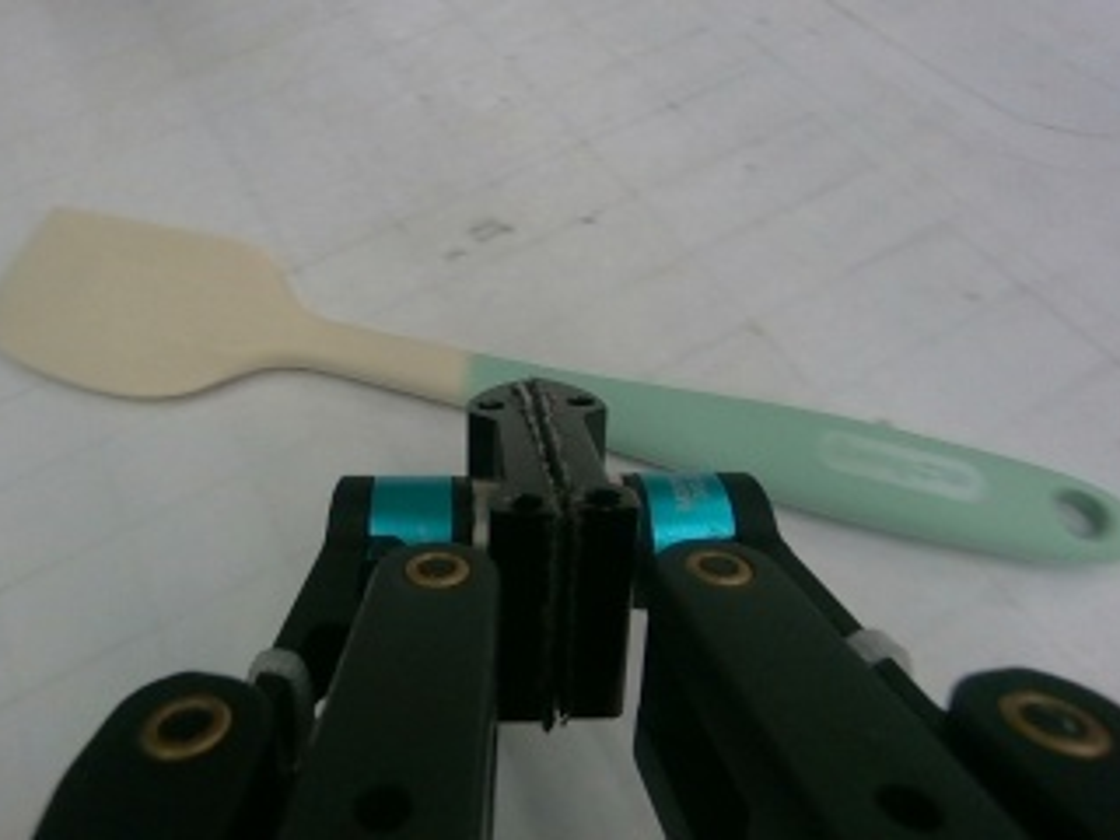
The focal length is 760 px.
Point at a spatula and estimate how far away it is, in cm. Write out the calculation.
Pixel: (145, 309)
Edge pixels: (1, 284), (1115, 497)
Apparent span = sqrt((1115 - 1)^2 + (497 - 284)^2) = 1134 px
True span ≈ 20.9 cm
Depth = focal length * true span / apparent span = 760 * 20.9 / 1134 = 14.0 cm
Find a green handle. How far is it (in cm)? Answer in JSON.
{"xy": [866, 474], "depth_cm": 12.1}
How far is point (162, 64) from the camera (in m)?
0.199
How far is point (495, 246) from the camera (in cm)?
15.7
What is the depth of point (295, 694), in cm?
6.2
